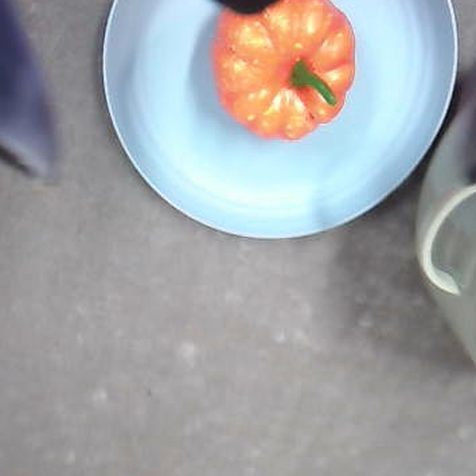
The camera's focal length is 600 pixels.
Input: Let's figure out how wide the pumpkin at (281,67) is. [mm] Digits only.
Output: 75
